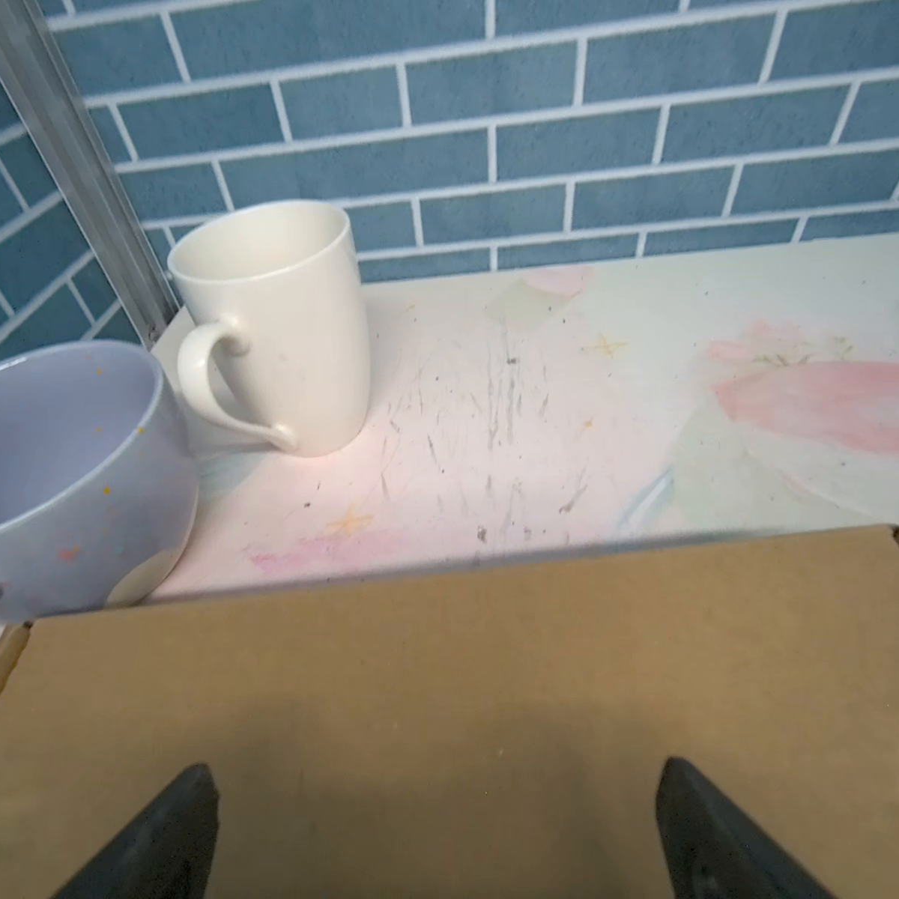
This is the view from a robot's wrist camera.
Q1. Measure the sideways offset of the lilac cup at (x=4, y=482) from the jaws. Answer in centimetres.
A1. It's 19.8 cm to the left.

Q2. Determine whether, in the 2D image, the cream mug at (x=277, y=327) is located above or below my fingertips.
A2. In the 2D image, the cream mug at (x=277, y=327) is above the fingertips.

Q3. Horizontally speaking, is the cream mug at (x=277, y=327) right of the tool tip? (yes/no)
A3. No

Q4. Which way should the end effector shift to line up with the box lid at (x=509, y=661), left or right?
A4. Right, that's it.

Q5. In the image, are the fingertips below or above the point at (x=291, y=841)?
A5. In the image, the fingertips are above the point at (x=291, y=841).

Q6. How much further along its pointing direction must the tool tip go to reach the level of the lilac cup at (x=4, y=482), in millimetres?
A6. Close to 155 mm.

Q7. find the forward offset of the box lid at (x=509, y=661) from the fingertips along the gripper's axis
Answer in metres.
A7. About 0.041 m.

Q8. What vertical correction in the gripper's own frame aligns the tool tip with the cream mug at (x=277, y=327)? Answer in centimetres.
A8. Move the gripper 4.9 cm up.

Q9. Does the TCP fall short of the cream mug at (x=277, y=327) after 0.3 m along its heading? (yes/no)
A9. No

